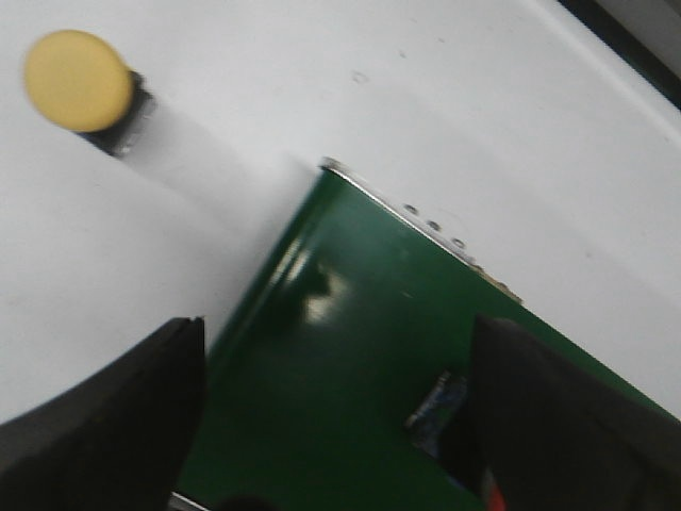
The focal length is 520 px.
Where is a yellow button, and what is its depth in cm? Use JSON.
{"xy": [77, 79], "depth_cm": 20.2}
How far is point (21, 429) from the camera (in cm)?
7.0
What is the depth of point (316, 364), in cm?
23.0
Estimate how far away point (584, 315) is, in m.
0.338
